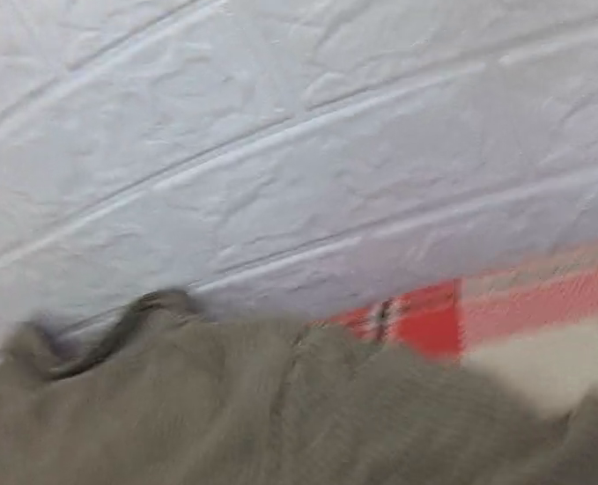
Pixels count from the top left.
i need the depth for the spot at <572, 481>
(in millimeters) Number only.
194
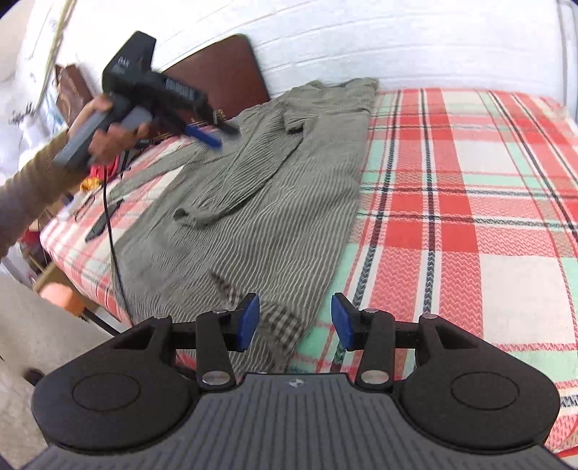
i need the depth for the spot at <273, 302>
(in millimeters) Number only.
210
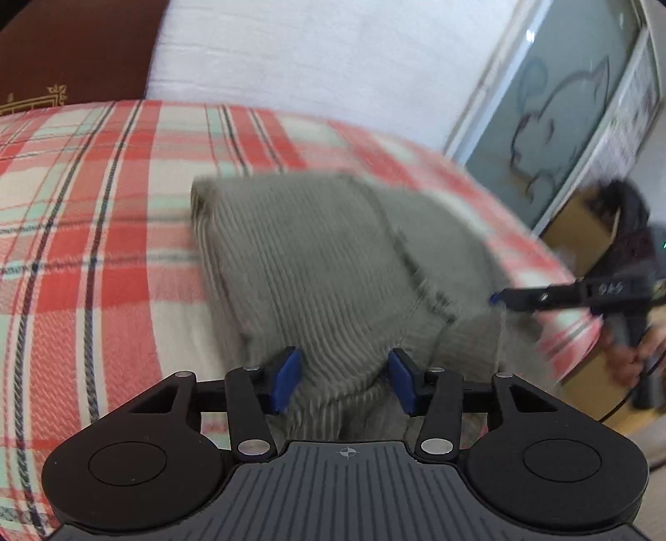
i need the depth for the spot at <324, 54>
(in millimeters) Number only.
510
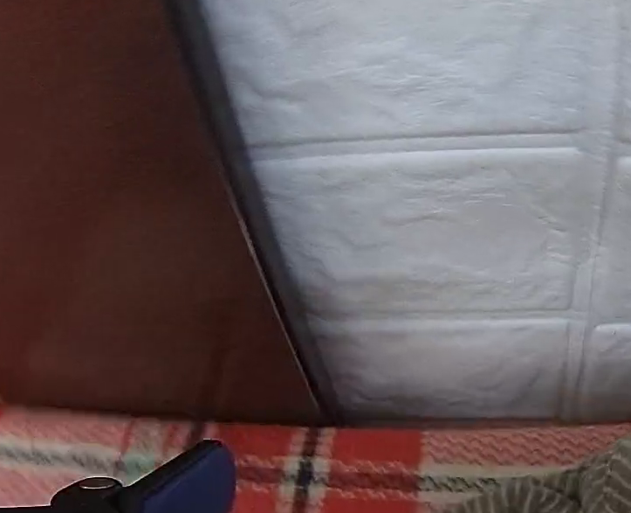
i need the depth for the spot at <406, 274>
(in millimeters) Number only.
213
